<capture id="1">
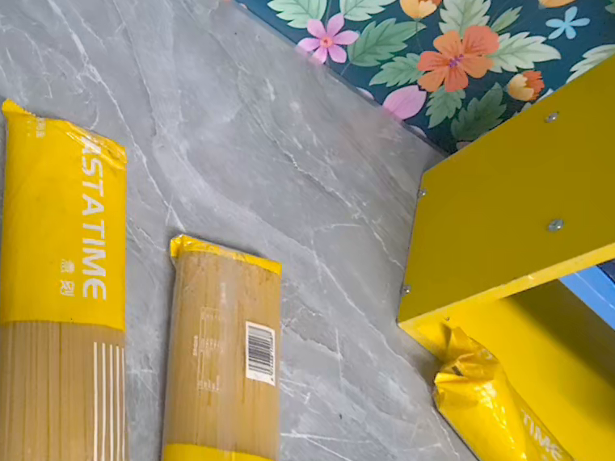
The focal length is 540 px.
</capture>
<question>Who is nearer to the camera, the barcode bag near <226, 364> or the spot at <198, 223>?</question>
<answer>the barcode bag near <226, 364></answer>
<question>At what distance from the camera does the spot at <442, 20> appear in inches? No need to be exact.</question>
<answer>25 in</answer>
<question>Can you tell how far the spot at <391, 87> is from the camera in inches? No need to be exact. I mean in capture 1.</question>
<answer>28 in</answer>
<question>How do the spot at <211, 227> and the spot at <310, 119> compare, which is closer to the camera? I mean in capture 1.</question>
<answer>the spot at <211, 227></answer>
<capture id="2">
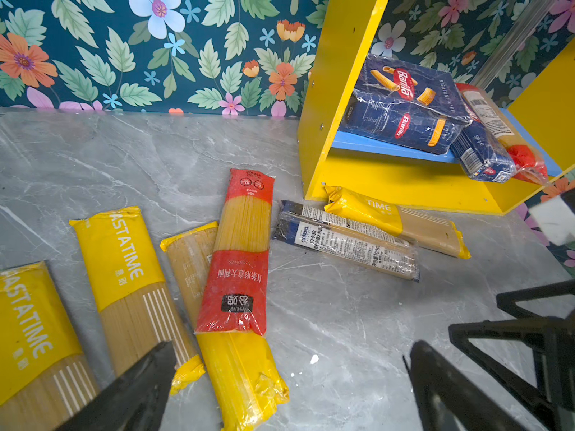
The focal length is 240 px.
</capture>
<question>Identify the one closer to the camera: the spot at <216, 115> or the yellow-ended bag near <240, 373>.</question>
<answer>the yellow-ended bag near <240, 373></answer>
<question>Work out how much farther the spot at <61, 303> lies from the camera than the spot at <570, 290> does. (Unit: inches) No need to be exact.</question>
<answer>4 in</answer>
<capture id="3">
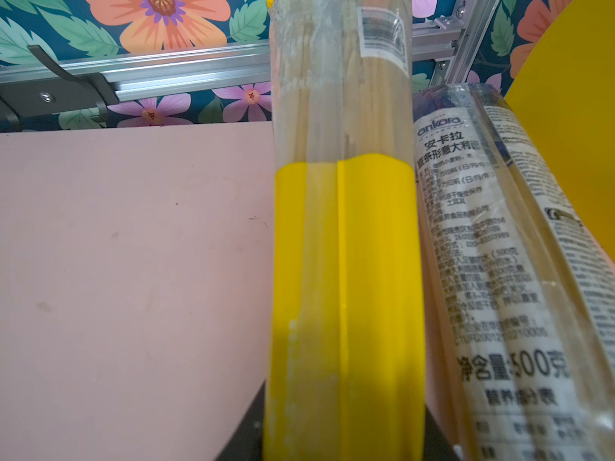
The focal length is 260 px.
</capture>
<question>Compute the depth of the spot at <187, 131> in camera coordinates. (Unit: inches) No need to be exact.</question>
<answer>8 in</answer>
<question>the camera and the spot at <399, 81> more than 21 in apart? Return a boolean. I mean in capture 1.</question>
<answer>true</answer>
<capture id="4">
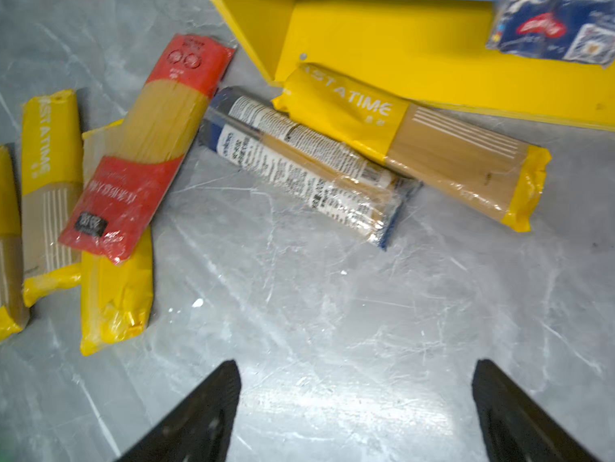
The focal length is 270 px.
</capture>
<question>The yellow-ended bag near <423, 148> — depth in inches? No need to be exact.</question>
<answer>10 in</answer>
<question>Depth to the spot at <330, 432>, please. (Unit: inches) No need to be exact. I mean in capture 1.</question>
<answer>17 in</answer>
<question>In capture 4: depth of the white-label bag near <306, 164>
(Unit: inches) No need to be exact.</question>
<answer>12 in</answer>
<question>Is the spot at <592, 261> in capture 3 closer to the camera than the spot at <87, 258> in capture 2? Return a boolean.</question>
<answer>true</answer>
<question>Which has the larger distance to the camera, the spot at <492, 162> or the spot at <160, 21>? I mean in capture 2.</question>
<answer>the spot at <160, 21></answer>
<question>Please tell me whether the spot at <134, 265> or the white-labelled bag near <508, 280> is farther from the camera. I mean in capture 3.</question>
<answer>the spot at <134, 265></answer>
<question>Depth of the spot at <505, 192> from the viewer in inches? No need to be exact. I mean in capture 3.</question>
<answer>5 in</answer>
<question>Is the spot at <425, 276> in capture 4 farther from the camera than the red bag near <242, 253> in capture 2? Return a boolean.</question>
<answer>false</answer>
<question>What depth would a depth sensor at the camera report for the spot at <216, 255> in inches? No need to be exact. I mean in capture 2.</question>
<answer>14 in</answer>
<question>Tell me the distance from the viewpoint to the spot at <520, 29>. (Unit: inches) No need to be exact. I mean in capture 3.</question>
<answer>10 in</answer>
